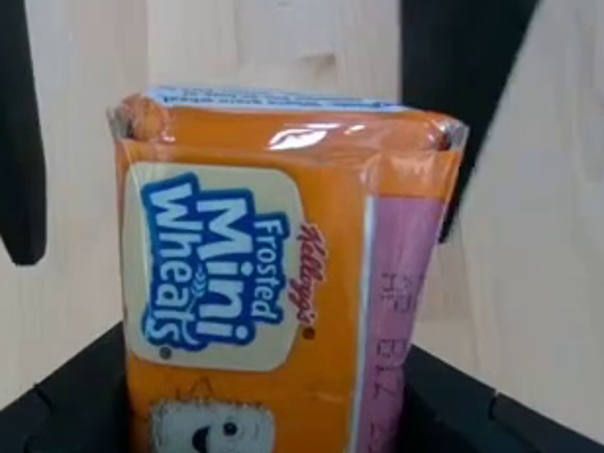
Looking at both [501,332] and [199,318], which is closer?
[199,318]

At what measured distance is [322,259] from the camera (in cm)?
7.2

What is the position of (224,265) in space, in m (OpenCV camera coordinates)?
(-0.009, 0.004, 0.071)

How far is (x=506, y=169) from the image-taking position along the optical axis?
297 mm

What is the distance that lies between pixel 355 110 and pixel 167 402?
0.040 m

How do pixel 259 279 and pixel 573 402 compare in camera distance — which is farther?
pixel 573 402

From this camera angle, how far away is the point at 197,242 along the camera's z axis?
0.231 feet

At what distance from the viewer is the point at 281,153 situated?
71mm

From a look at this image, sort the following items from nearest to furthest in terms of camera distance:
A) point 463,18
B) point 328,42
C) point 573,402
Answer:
1. point 463,18
2. point 573,402
3. point 328,42

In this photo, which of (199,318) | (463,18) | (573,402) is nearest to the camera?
(199,318)

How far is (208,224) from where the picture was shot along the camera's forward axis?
70 mm

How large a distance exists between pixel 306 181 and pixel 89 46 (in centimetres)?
29.6

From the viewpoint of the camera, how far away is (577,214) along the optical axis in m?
0.291

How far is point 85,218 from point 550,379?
22.1 centimetres

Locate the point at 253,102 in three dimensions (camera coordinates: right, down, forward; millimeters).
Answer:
(-6, -14, 75)

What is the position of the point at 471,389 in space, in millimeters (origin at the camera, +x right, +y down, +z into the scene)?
(19, 19, 80)

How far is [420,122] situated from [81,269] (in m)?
0.264

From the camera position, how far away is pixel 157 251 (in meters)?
0.070

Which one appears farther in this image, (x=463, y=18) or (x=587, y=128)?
(x=587, y=128)

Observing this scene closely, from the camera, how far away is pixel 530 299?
0.940 ft

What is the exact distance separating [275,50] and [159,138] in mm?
260

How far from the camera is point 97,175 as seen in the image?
314 mm

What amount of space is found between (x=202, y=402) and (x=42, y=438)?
0.063 feet
